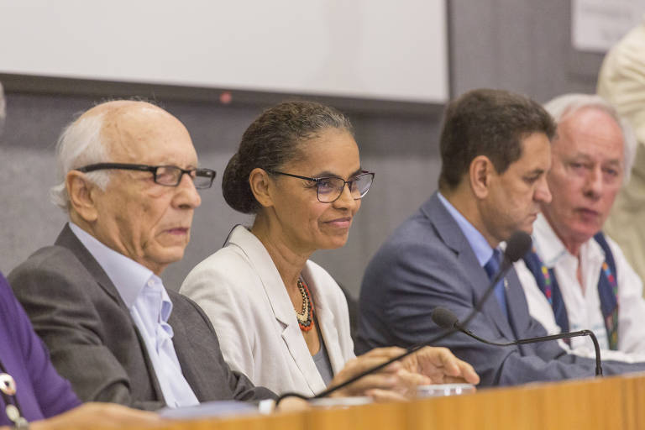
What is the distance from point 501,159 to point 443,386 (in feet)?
10.4

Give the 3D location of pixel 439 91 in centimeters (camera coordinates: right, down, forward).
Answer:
(56, -59, 877)

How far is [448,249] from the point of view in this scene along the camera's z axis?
587cm

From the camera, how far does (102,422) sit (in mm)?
2568

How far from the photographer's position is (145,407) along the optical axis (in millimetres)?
3463

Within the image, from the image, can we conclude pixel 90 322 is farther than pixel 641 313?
No

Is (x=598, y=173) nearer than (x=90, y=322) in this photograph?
No

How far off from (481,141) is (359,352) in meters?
0.92

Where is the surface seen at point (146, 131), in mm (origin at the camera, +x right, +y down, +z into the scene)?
(-389, -185, 4066)

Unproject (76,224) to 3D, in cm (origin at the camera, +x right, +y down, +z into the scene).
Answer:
(-54, 2, 406)

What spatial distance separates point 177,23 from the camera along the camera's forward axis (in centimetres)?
684

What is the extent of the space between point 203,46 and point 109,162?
3.05 metres

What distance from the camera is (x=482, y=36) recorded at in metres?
9.30

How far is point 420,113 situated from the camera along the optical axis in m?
8.66

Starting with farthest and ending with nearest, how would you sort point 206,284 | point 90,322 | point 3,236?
point 3,236
point 206,284
point 90,322

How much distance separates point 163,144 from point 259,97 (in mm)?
3251

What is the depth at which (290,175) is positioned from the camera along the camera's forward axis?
5043 mm

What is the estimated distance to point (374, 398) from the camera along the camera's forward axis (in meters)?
3.47

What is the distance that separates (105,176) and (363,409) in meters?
1.90

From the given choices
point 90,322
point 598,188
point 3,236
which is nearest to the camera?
point 90,322

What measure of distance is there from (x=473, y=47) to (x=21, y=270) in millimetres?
5808

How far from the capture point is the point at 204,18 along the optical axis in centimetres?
702

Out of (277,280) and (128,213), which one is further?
(277,280)
